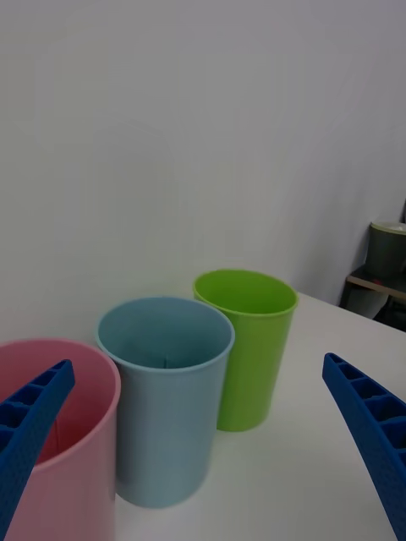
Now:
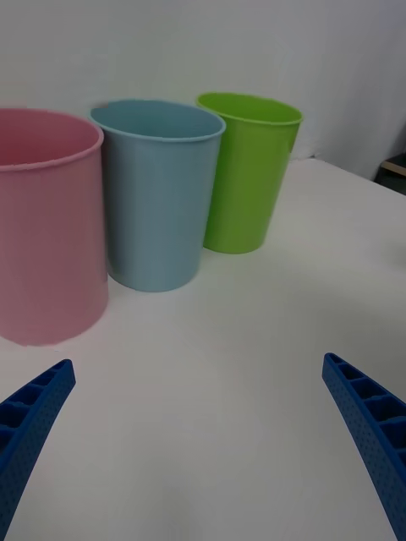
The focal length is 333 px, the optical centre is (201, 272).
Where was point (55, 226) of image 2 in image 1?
[69, 502]
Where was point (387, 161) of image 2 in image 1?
[352, 275]
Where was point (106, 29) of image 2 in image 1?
[105, 236]
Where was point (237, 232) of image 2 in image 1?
[244, 411]
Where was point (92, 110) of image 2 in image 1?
[99, 326]
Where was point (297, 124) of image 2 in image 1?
[293, 309]
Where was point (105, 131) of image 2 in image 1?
[118, 366]
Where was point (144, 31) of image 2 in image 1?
[139, 230]
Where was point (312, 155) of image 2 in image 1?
hidden
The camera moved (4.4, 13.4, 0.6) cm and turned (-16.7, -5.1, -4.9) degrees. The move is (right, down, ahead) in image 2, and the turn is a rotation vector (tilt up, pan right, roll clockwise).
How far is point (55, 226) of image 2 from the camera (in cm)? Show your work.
Same point in image 1: (69, 502)
Lens distortion: small
With the camera's turn undone = (69, 502) rotated by (16.7, 5.1, 4.9) degrees = (105, 367)
Parallax in y = 367 - 226 = 141 px
Pixels from centre = 367 - 272 = 95 px
Depth = (focal length * move down - pixels from centre * move ahead) / parallax = (333 * 13.4 - 95 * 0.6) / 141 = (4462.2 - 57) / 141 = 4405.2 / 141 = 31.2 cm
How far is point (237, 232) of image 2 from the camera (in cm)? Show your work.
Same point in image 1: (244, 411)
Lens distortion: small
With the camera's turn undone = (244, 411) rotated by (16.7, 5.1, 4.9) degrees = (263, 312)
Parallax in y = 312 - 232 = 80 px
Pixels from centre = 312 - 272 = 40 px
Depth = (focal length * move down - pixels from centre * move ahead) / parallax = (333 * 13.4 - 40 * 0.6) / 80 = (4462.2 - 24) / 80 = 4438.2 / 80 = 55.5 cm
